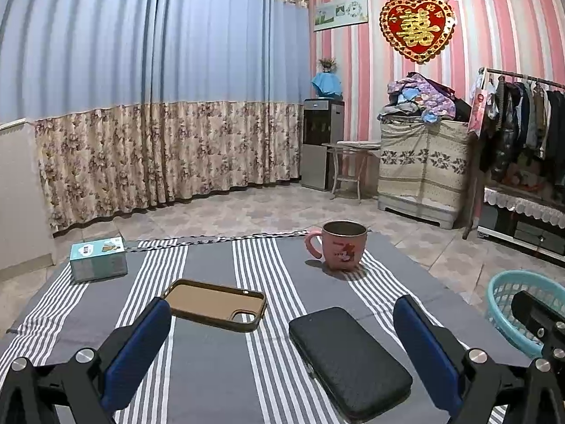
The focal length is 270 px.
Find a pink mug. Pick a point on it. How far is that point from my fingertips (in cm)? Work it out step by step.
Where the fingertips would meet: at (279, 294), depth ≈ 13.1 cm
Pink mug: at (342, 245), depth ≈ 43.0 cm
Forward = object depth - fingertip depth = 43.0 - 13.1 = 29.9 cm
Right of the fingertips ≈ 10.1 cm
Down from the fingertips ≈ 0.1 cm
Total distance = √(forward² + right² + down²) = √(29.9² + 10.1² + 0.1²) = 31.6 cm
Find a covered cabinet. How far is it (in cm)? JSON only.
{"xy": [422, 172], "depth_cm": 194.8}
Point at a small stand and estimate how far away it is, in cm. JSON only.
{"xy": [347, 178], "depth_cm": 273.2}
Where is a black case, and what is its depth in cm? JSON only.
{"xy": [349, 362], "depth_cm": 24.8}
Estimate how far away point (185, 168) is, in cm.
241.8
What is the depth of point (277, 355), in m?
0.280
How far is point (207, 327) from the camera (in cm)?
31.8
